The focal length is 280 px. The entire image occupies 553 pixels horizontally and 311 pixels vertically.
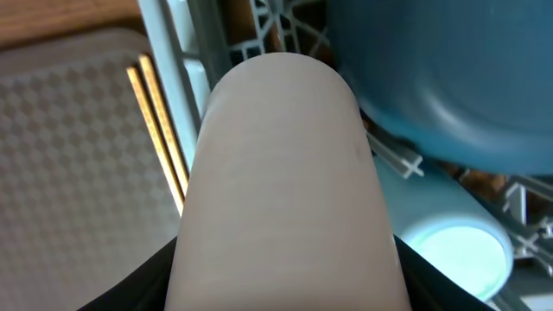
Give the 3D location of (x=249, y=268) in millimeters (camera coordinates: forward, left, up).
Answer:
(61, 5, -25)

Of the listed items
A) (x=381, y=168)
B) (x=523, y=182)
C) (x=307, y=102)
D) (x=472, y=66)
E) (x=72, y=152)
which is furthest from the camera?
(x=72, y=152)

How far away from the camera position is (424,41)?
11.8 centimetres

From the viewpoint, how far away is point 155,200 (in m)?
0.261

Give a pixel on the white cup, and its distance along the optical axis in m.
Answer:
(276, 164), 0.076 m

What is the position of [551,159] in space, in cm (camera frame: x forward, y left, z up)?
(12.9, -12.9, -0.2)

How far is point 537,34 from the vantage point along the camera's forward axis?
0.351 feet

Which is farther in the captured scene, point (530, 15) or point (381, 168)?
point (381, 168)

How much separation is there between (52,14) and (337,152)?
0.271m

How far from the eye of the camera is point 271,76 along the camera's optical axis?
0.322ft

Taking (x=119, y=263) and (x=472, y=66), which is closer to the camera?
(x=119, y=263)

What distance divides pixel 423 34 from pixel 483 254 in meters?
0.102

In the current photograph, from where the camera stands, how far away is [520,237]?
14.6 cm

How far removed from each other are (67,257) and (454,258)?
34.7 cm

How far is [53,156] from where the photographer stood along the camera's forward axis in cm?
25.9

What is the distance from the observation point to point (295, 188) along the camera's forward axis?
7.1cm

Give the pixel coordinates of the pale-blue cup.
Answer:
(449, 250)

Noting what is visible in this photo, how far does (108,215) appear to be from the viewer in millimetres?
270

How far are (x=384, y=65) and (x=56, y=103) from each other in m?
0.269
